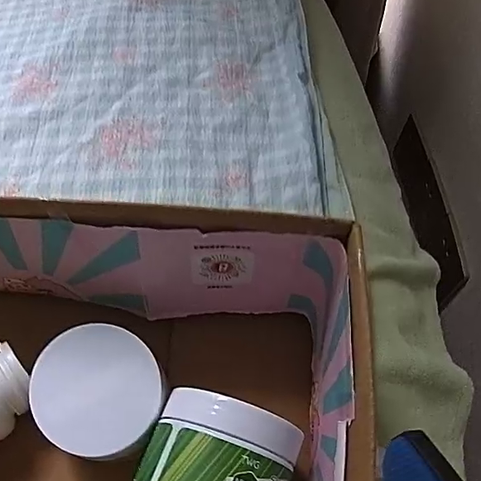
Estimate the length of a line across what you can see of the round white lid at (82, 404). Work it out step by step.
Actual span ≈ 6.9 cm
Edge pixels: (50, 441), (140, 339)
Span in the image = √((140 − 50)² + (441 − 339)²) = 136 px
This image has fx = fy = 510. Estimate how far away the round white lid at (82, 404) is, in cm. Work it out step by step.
Distance = focal length × actual span / span in the image = 510 × 6.9 / 136 = 25.9 cm
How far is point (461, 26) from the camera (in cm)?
44.3
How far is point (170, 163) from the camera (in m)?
0.358
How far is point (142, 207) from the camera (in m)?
0.223
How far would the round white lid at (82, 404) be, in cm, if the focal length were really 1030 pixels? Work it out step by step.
Distance = focal length × actual span / span in the image = 1030 × 6.9 / 136 = 52.3 cm
